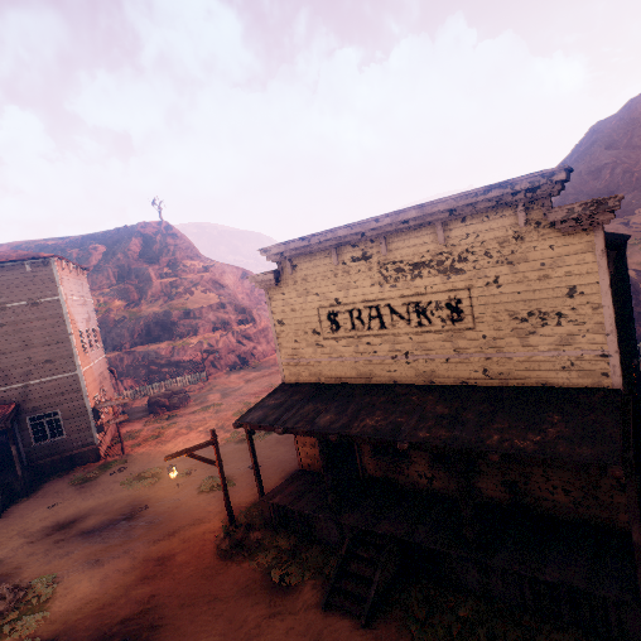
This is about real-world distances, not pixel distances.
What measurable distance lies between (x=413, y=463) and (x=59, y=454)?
19.4 meters

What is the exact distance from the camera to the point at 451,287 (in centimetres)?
987

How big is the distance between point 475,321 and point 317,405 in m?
5.12

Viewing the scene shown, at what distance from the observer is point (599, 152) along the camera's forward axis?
44501 mm

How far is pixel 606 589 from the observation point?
7181 millimetres

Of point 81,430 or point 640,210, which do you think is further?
point 640,210

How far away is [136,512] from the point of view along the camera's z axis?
16.4 meters

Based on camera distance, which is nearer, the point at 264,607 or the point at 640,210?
the point at 264,607

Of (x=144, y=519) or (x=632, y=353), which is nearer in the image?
(x=632, y=353)

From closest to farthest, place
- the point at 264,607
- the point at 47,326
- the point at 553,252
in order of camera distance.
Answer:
the point at 553,252
the point at 264,607
the point at 47,326

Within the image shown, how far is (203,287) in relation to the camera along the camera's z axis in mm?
54324

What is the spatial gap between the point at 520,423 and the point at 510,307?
8.66 ft

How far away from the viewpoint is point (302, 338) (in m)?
13.6

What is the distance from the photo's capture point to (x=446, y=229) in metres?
9.66

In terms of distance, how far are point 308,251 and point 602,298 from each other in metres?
7.88

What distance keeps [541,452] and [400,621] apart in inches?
197

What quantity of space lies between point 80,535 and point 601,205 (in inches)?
754

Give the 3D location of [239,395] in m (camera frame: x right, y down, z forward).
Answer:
(-6.00, 5.61, 31.24)

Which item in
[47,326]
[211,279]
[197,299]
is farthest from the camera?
[211,279]

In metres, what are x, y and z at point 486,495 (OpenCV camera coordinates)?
(4.37, 4.55, 10.34)

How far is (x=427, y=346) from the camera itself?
1062 cm

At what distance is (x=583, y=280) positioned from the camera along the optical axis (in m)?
7.99

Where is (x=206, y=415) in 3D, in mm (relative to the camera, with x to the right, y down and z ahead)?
(-7453, 6281, 27701)
